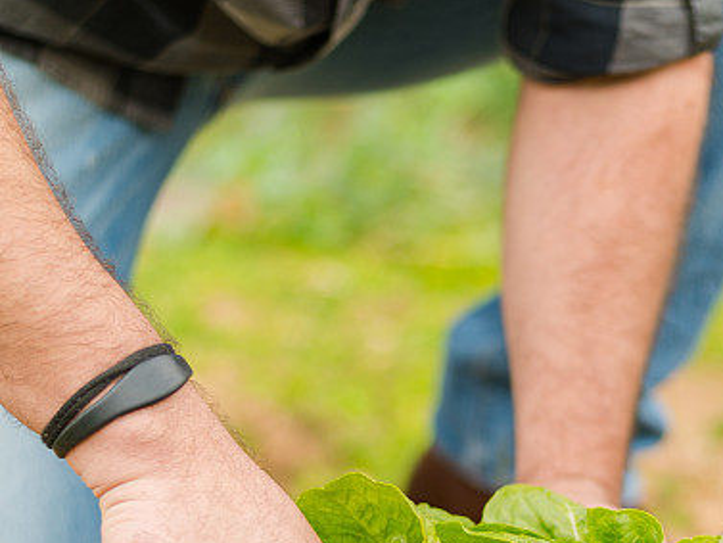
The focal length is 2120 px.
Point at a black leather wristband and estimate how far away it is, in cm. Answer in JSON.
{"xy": [127, 396], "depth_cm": 93.4}
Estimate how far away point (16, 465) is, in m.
1.31
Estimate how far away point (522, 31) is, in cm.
130.3
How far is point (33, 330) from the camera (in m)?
0.95
